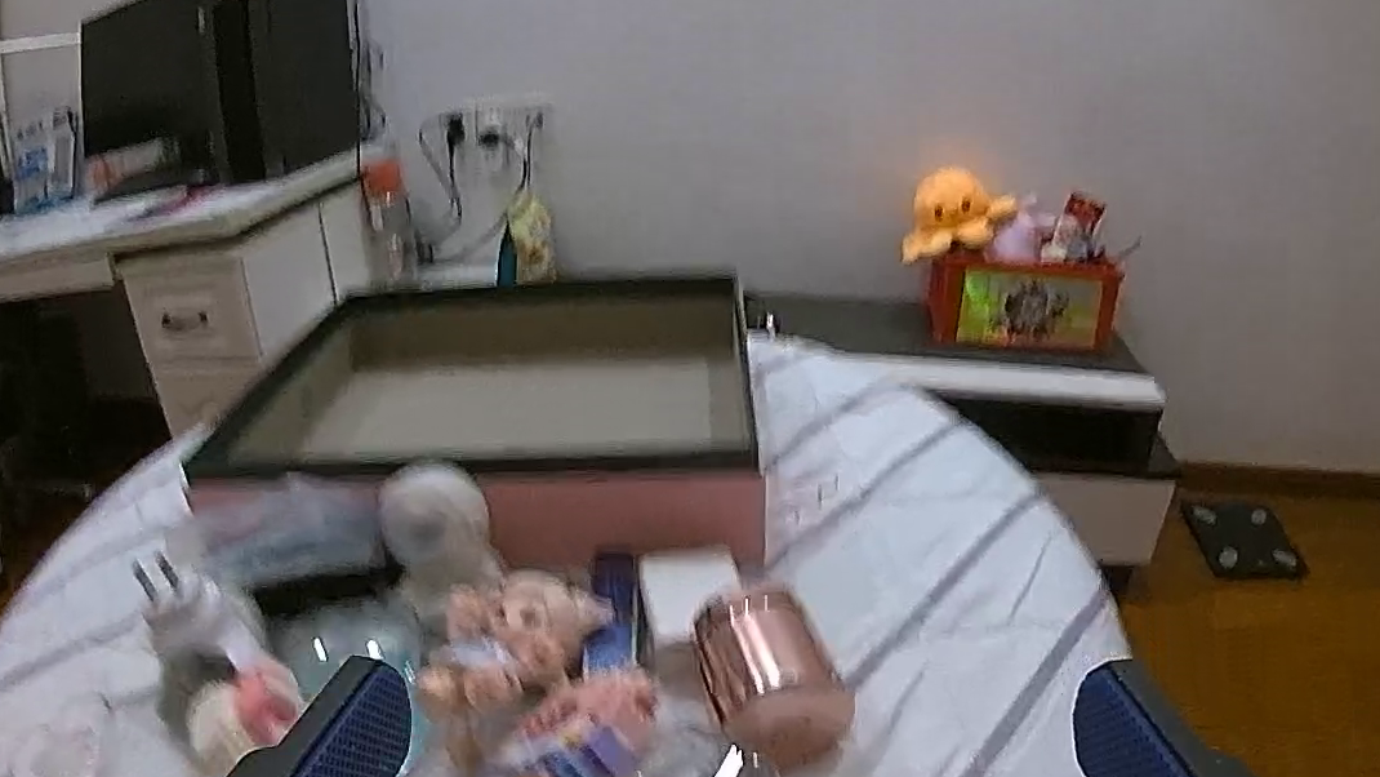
If the robot must push one through a tight opening, which is the safer choice, the orange toy crate at (998, 306) or the rose-gold canister?
=> the rose-gold canister
Would it be a mistake to say the rose-gold canister is bigger than the orange toy crate at (998, 306)?
=> yes
